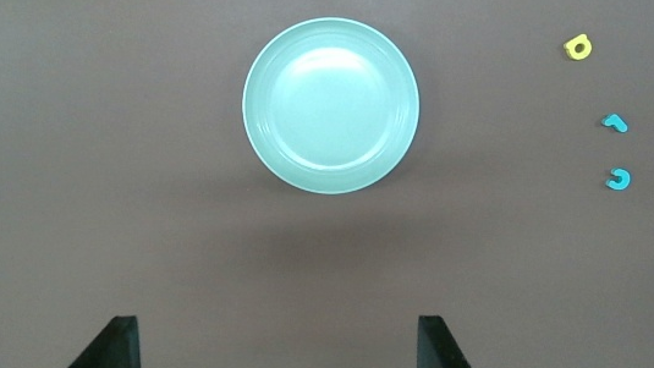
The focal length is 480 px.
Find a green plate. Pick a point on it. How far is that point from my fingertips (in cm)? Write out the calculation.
Where the fingertips would meet: at (279, 326), depth: about 16.4 cm
Green plate: at (331, 99), depth: about 54.9 cm
Ahead = object depth - fingertip depth = 54.9 - 16.4 = 38.5 cm
Right of the fingertips: about 3.6 cm
Down from the fingertips: about -11.7 cm
Distance = sqrt(ahead^2 + right^2 + down^2) = sqrt(38.5^2 + 3.6^2 + (-11.7)^2) = 40.4 cm
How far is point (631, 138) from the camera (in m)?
0.545
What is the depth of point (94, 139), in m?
0.577
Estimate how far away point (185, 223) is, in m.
0.587
